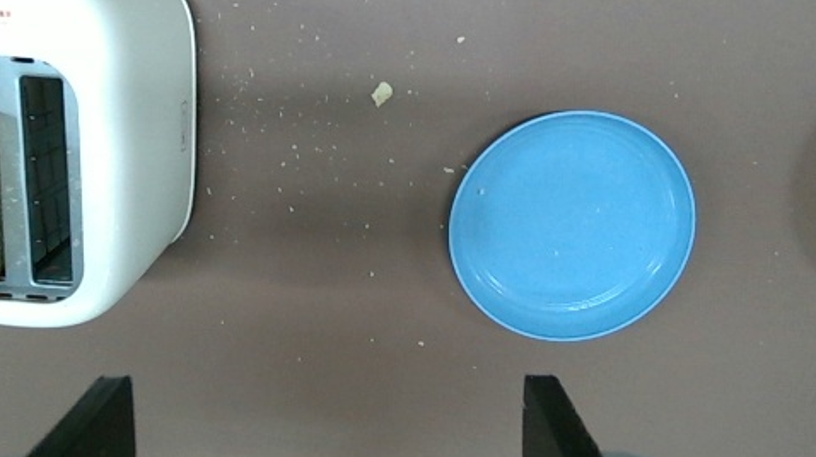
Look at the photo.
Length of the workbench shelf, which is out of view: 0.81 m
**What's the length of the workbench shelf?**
0.81 m

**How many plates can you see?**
one

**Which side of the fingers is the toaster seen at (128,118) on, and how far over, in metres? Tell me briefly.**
Close to 0.133 m to the left.

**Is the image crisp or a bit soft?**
It's a bit soft and grainy, but the main objects are still clear.

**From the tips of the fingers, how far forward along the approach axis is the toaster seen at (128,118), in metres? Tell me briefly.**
0.228 m along the approach axis.

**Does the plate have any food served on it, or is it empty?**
empty, bar a few crumbs

